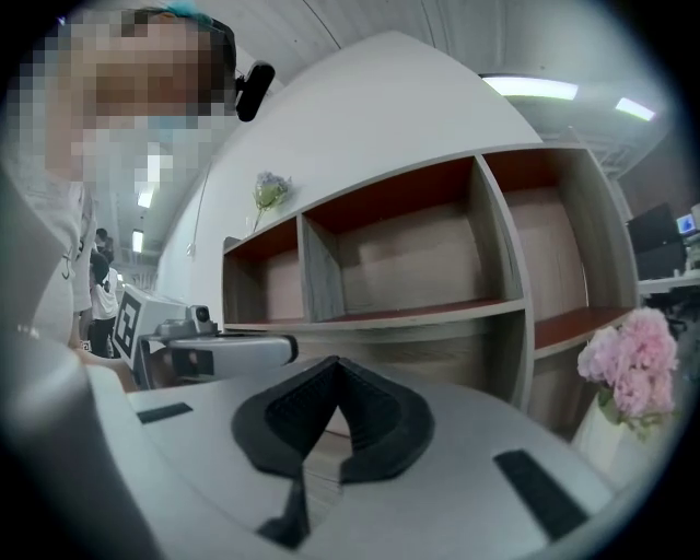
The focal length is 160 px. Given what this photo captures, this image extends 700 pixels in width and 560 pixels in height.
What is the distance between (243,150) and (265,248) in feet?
3.12

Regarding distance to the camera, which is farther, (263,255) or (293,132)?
(293,132)

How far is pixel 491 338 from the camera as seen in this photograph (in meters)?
0.23

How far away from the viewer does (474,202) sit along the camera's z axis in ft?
0.73

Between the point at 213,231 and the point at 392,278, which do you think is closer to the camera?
the point at 392,278

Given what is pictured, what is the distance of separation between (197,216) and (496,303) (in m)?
1.84

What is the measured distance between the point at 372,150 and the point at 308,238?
34.1 cm

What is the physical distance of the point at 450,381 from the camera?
0.27m

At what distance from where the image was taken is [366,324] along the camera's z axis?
8.50 inches

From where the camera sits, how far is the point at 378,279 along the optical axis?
1.164 ft

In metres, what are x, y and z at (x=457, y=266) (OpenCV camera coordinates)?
(0.222, -0.025, 0.279)

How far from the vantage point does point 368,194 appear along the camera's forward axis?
260mm

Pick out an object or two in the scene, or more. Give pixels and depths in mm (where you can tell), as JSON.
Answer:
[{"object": "pale flower sprig", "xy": [267, 191], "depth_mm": 482}, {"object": "flowers", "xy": [629, 357]}]

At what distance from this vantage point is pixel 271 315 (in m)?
0.50

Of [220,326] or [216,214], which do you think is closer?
[220,326]

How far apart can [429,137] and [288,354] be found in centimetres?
54.9

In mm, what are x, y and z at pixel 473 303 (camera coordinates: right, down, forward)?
(193, 35, 205)

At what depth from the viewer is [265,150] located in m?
0.67
